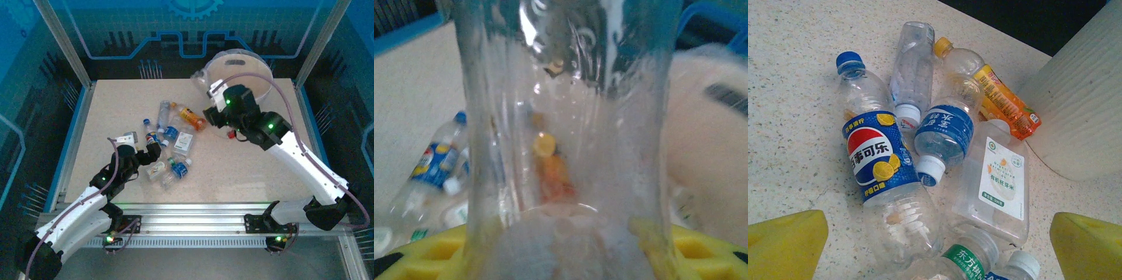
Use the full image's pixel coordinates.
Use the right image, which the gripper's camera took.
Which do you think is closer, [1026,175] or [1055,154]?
[1026,175]

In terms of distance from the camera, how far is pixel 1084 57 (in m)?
0.310

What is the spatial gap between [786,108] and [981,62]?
10.59 inches

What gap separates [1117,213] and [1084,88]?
279mm

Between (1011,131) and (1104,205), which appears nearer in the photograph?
(1011,131)

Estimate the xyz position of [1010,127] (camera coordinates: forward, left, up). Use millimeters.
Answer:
(341, -113, 18)

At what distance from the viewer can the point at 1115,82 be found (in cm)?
27.3

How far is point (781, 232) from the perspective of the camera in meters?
0.070

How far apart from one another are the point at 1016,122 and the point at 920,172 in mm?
182

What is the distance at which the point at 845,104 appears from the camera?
0.776ft

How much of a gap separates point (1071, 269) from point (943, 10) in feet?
1.763

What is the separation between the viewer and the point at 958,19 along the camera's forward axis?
0.515 meters

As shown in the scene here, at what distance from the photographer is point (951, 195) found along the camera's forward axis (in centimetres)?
28.1

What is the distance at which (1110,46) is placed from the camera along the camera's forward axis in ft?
0.913

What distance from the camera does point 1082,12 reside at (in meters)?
0.556

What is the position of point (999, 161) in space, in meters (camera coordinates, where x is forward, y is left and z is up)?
(0.273, -0.077, -0.026)

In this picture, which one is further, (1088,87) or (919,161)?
(1088,87)
